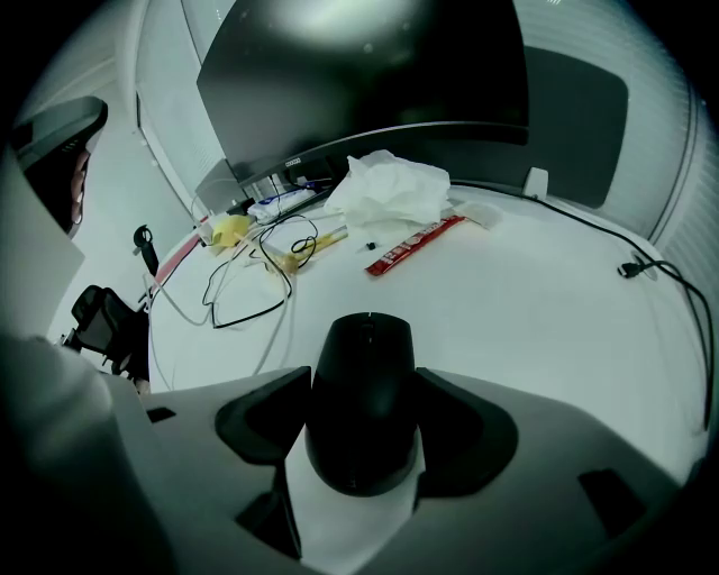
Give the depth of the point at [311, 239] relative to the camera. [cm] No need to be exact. 23 centimeters
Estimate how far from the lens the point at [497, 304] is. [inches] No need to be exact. 5 inches
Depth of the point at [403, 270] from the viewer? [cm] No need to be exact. 17 centimeters
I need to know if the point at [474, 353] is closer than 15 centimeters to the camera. yes
